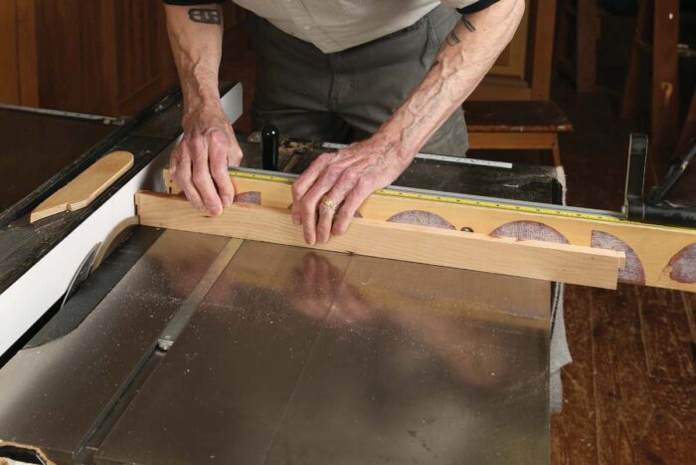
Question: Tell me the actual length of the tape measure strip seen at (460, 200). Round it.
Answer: 0.7 m

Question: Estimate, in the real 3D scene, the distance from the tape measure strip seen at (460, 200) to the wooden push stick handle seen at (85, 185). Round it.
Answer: 0.6 m

